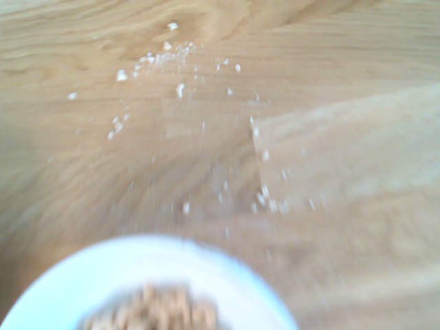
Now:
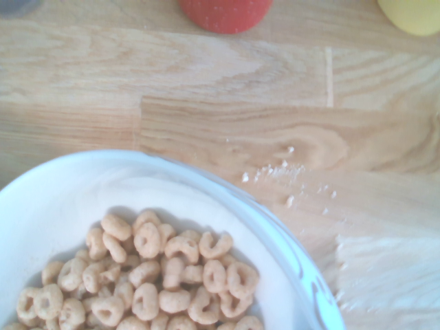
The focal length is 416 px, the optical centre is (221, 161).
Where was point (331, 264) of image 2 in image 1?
[248, 157]
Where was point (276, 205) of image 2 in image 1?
[165, 101]
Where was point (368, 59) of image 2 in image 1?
out of view
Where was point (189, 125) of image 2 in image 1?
[50, 32]
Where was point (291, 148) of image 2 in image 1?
[173, 24]
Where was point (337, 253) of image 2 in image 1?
[254, 141]
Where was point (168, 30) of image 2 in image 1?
out of view
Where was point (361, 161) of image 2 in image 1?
[270, 15]
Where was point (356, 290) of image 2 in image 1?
[285, 183]
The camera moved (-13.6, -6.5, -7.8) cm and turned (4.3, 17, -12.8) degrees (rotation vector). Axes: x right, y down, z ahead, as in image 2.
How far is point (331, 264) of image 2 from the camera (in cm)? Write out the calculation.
In image 1: (248, 157)
Lens distortion: small
With the camera's turn undone = (248, 157) rotated by (-4.3, -17, 12.8) degrees = (120, 181)
Parallax in x = 120 - 331 = -211 px
Pixels from centre = 120 - 221 = -101 px
Depth = (focal length × move right - pixels from centre × move ahead) / parallax = (416 × (-13.6) - (-101) × (-7.8)) / (-211) = (-5657.6 - 787.8) / (-211) = -6445.4 / (-211) = 30.5 cm
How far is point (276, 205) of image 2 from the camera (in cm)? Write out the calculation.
In image 1: (165, 101)
Lens distortion: small
With the camera's turn undone = (165, 101) rotated by (-4.3, -17, 12.8) degrees = (45, 103)
Parallax in x = 45 - 276 = -231 px
Pixels from centre = 45 - 221 = -176 px
Depth = (focal length × move right - pixels from centre × move ahead) / parallax = (416 × (-13.6) - (-176) × (-7.8)) / (-231) = (-5657.6 - 1372.8) / (-231) = -7030.4 / (-231) = 30.4 cm
